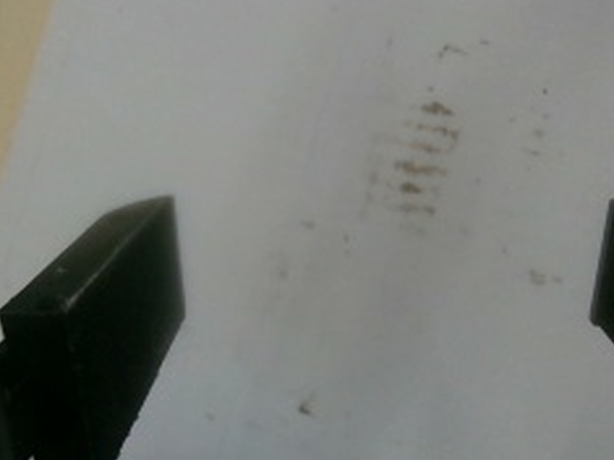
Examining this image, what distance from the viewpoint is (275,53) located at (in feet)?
1.088

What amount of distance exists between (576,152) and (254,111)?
0.179 meters

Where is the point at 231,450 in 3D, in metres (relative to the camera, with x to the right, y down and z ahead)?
(-0.043, 0.126, 0.330)

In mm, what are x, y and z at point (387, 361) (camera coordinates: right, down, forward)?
(44, 71, 306)

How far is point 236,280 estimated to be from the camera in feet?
1.093

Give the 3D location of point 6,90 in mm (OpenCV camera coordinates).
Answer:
(-212, -99, 406)

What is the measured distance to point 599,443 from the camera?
275 mm

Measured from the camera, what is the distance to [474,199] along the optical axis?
29.6 cm

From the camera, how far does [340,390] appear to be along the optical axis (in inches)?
12.32

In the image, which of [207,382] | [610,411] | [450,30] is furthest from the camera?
[207,382]

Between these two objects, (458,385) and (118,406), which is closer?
(118,406)

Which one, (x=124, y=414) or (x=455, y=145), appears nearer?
(x=124, y=414)

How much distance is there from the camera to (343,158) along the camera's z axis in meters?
0.317

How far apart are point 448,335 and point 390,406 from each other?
49 millimetres

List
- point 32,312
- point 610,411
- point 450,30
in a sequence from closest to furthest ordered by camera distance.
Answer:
point 32,312, point 610,411, point 450,30

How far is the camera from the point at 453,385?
0.972 feet

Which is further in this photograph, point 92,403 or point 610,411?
point 610,411

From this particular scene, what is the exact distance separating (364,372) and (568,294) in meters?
0.114

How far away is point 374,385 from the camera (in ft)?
1.010

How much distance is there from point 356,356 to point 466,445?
7.2cm

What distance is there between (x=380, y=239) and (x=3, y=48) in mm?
306

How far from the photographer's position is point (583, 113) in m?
0.282

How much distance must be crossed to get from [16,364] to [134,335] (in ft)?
0.062
